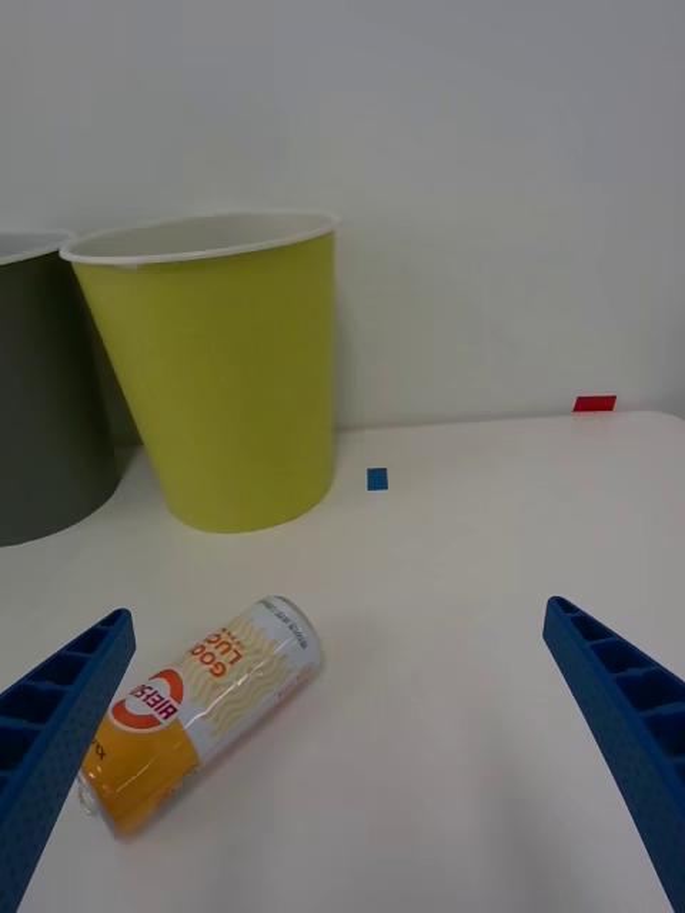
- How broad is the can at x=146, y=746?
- 2.1 inches.
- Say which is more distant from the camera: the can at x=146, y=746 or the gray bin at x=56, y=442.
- The gray bin.
